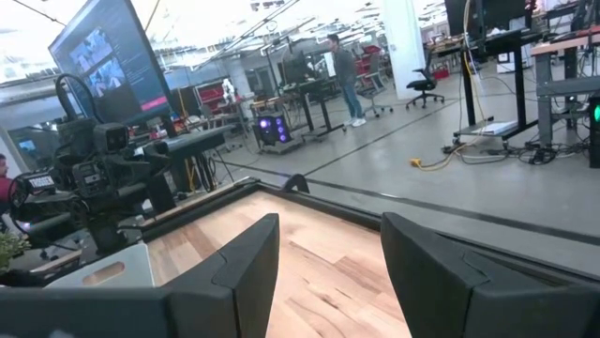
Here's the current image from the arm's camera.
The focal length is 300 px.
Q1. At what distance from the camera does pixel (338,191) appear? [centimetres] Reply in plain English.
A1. The distance from the camera to pixel (338,191) comes out to 296.5 centimetres.

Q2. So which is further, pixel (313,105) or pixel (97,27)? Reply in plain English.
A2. Of pixel (313,105) and pixel (97,27), the one farther from the camera is pixel (313,105).

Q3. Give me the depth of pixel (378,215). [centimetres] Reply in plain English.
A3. Pixel (378,215) appears at a camera distance of 49.1 centimetres.

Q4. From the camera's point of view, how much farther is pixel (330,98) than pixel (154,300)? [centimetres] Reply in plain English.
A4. From the viewpoint, pixel (330,98) is farther than pixel (154,300) by approximately 581.0 centimetres.

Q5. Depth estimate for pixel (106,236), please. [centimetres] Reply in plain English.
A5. Looking through the camera, pixel (106,236) is about 64.1 centimetres away.

